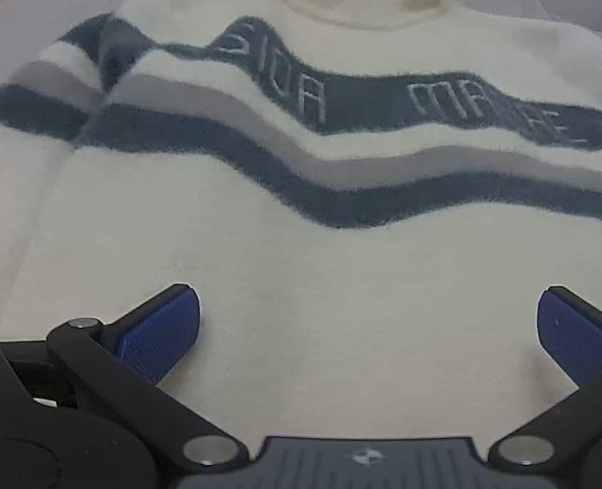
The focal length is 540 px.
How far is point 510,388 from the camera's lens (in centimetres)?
16.7

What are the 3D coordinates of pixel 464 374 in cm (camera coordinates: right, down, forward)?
(5.4, 4.5, 17.0)

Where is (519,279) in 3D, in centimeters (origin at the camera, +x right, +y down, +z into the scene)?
(9.1, 1.7, 20.8)

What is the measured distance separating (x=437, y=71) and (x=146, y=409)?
1.187ft

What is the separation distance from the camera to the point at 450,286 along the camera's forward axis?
0.202 metres

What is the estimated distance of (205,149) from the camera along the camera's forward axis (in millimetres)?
239

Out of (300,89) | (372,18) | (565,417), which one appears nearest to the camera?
(565,417)

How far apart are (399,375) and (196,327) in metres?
0.067

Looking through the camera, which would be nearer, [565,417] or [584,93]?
[565,417]

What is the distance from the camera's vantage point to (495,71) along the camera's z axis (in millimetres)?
391

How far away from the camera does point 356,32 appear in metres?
0.416

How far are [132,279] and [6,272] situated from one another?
57 millimetres

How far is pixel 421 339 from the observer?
0.181 m

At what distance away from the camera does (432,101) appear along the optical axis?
1.083 feet

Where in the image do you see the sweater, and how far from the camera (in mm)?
[341, 174], 259 mm

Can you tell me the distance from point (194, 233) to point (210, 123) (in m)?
0.070

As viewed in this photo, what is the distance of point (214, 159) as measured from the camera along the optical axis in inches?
9.42
